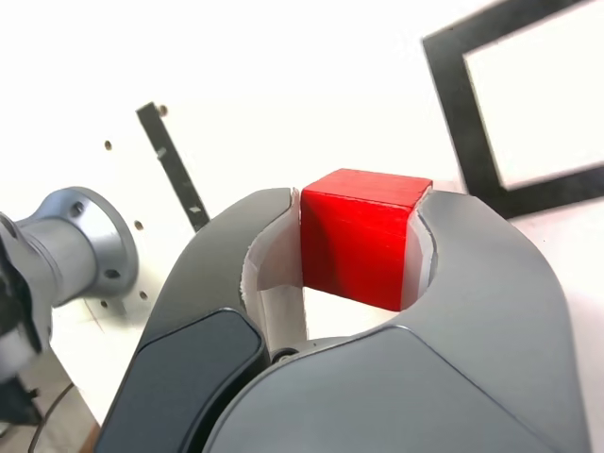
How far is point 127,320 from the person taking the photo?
35.5cm

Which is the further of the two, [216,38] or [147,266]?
[147,266]

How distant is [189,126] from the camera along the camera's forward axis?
0.252m

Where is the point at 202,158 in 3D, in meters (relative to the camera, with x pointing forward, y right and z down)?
(0.257, -0.068, -0.048)

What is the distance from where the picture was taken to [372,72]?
0.650 feet

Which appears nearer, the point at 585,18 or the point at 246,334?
the point at 246,334

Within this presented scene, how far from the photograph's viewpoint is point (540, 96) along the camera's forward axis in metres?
0.175

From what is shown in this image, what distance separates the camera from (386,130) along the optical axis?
0.206 meters

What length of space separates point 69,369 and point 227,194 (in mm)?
336

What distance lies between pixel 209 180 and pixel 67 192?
0.139 m

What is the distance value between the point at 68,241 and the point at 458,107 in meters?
0.293

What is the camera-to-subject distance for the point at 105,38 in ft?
0.827

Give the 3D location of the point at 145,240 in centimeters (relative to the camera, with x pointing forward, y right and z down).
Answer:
(30.7, -12.8, 1.1)

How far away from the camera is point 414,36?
18.5 cm

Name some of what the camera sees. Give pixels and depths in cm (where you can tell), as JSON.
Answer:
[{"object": "thin black strip", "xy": [173, 165], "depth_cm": 26.9}, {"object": "red cube", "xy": [361, 236]}]

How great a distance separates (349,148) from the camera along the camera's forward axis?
0.217 m

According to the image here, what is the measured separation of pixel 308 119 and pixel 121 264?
0.205 meters

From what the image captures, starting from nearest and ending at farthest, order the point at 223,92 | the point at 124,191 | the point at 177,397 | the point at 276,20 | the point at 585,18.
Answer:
1. the point at 177,397
2. the point at 585,18
3. the point at 276,20
4. the point at 223,92
5. the point at 124,191
